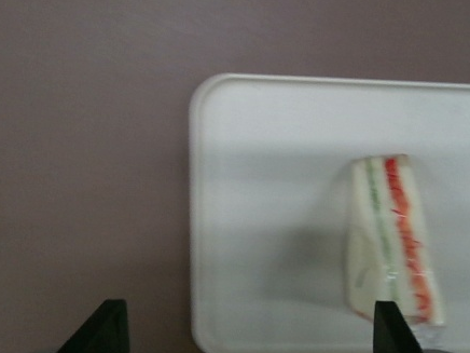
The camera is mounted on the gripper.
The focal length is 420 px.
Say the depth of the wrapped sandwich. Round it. ~31 centimeters
